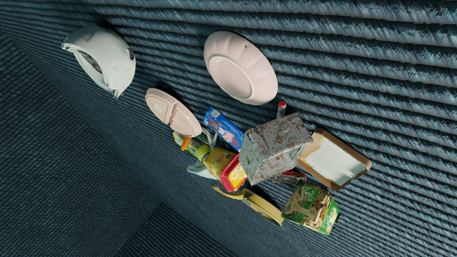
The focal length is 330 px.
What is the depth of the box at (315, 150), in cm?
74.0
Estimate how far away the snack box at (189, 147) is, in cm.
132.0
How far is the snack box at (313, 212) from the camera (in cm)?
90.9
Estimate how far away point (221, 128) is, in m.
0.965
